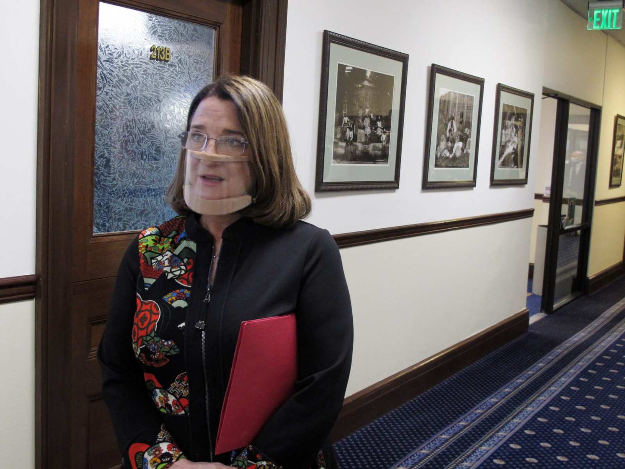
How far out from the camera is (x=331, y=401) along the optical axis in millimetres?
1246

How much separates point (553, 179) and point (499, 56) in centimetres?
204

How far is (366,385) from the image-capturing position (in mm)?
3314

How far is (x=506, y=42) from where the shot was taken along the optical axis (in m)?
4.41

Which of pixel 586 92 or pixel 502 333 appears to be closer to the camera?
pixel 502 333

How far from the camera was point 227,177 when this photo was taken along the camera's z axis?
129 centimetres

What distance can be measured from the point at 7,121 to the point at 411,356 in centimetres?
272

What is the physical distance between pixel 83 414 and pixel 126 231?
643 millimetres

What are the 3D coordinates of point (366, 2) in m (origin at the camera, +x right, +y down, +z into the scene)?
(0.27, -1.14, 2.93)

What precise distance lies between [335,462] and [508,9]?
390 cm

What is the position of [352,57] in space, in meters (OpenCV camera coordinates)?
(0.19, -0.85, 2.85)

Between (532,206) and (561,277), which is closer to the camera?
(532,206)

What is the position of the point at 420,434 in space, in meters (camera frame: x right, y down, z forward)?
(0.58, 1.08, 3.20)

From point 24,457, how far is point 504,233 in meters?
3.88

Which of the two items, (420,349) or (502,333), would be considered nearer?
(420,349)

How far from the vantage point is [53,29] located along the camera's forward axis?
5.73 feet

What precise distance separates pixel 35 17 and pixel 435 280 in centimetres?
284

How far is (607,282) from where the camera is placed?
775 centimetres

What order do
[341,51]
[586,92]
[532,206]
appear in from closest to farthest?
[341,51] < [532,206] < [586,92]

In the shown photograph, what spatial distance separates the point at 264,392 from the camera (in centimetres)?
123

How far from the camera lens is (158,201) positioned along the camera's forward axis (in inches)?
87.9

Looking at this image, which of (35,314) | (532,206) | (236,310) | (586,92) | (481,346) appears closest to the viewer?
(236,310)

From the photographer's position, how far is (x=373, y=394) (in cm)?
332
